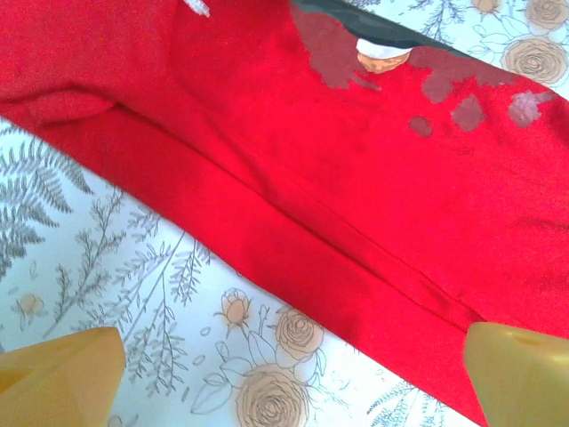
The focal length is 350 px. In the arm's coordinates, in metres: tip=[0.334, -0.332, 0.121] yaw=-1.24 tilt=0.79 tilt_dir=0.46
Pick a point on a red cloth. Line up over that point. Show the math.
Red cloth: at (400, 236)
Where the gripper would land: (318, 336)
Error right in the image ≈ 0.047 m
Error up in the image ≈ 0.050 m
Image right, in the arm's axes = (cos(yaw), sin(yaw)) = (cos(-1.24), sin(-1.24)) = (0.325, -0.946)
Image up, in the arm's axes = (-sin(yaw), cos(yaw)) = (0.946, 0.325)
Move = error right × image right + error up × image up = 0.047 × (0.325, -0.946) + 0.050 × (0.946, 0.325) = (0.063, -0.028) m
Target = tip + move = (0.334, -0.332) + (0.063, -0.028) = (0.397, -0.360) m
Length of the move = √(0.063² + (-0.028)²) = 0.069 m
Lined up to begin with (within 0.02 m)? 0.069 ≥ 0.02, so no
